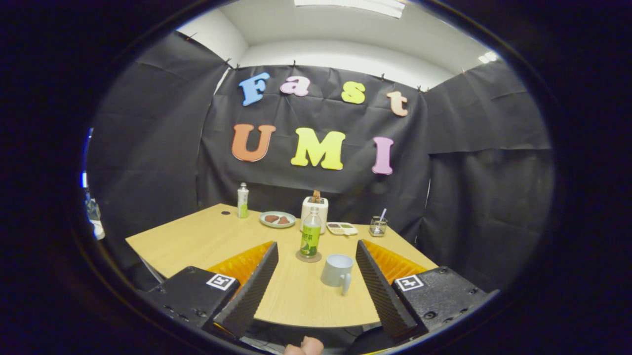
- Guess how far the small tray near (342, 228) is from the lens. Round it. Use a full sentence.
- Seen from the camera, the small tray near (342, 228) lies at a depth of 82 centimetres.
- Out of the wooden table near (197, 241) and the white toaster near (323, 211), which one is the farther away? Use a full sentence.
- Measured from the camera, the farther of the wooden table near (197, 241) and the white toaster near (323, 211) is the white toaster.
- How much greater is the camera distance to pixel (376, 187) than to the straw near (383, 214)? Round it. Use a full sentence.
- The front-to-back separation from the straw near (383, 214) back to pixel (376, 187) is 23 centimetres.
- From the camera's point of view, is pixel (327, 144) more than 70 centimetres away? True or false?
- True.
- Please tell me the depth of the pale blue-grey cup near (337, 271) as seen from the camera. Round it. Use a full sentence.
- From where the picture was taken, the pale blue-grey cup near (337, 271) is about 35 centimetres away.
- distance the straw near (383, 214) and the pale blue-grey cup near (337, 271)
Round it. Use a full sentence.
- Measured in 3D, the distance from the straw near (383, 214) to the pale blue-grey cup near (337, 271) is 59 centimetres.
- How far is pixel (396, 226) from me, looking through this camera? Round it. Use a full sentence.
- The depth of pixel (396, 226) is 109 centimetres.
